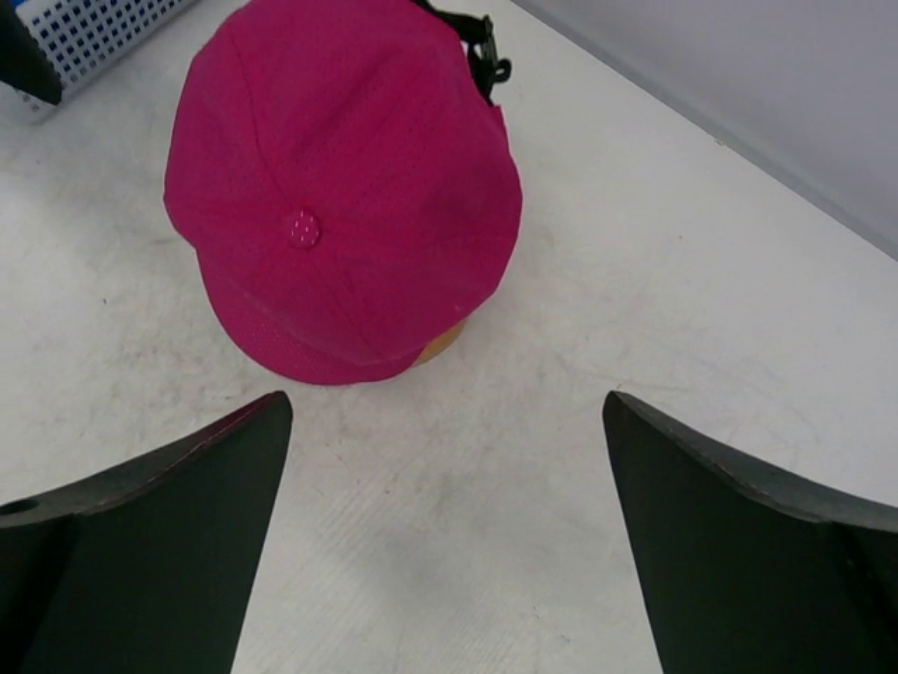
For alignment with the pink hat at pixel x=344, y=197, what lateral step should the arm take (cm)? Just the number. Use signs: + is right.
-4.2
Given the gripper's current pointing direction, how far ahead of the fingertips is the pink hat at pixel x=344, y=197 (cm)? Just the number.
10.4
